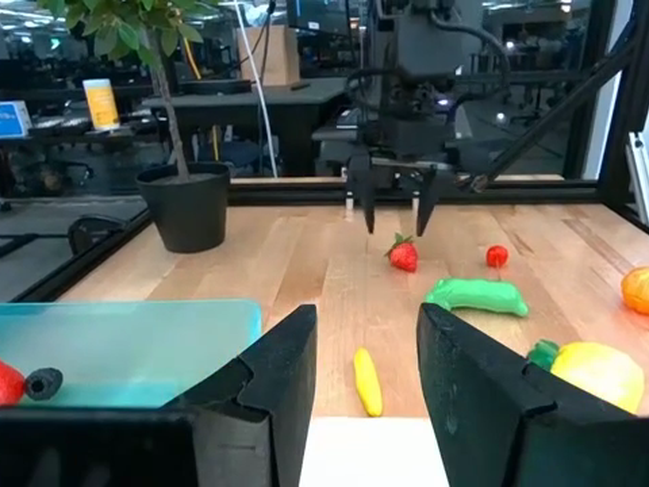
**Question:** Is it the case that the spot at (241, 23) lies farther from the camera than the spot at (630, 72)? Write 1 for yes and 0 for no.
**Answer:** 1

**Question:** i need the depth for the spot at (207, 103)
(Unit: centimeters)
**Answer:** 106.4

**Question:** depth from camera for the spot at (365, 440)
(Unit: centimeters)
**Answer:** 28.1

